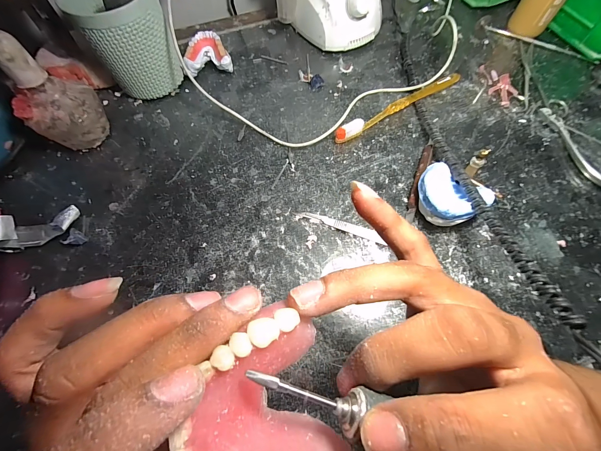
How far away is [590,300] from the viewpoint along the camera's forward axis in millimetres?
256

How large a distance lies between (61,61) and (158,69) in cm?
13.1

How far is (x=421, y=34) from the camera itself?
0.414 m

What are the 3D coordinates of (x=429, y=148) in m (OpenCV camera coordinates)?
(0.150, -0.089, 0.319)

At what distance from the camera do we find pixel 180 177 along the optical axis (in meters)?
0.319

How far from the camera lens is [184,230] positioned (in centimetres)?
29.1

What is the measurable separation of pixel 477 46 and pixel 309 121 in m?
0.284

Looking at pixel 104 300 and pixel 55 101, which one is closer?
pixel 104 300

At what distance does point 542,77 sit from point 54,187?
2.080 feet

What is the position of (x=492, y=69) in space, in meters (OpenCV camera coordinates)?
(0.266, -0.217, 0.380)

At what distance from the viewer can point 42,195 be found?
0.310m

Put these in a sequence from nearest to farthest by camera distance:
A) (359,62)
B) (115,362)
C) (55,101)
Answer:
(115,362), (55,101), (359,62)

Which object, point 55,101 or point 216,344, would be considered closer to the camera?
point 216,344

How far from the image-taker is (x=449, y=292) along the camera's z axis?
4.59 inches

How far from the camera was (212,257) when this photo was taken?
0.278 meters

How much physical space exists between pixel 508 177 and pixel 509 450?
0.327m

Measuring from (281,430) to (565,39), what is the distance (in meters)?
0.605

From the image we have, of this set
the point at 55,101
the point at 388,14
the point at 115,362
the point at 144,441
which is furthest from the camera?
the point at 388,14

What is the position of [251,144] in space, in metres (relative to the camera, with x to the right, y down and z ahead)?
(-0.060, -0.100, 0.338)

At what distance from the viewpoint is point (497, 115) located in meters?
0.349

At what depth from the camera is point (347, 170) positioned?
0.319 meters
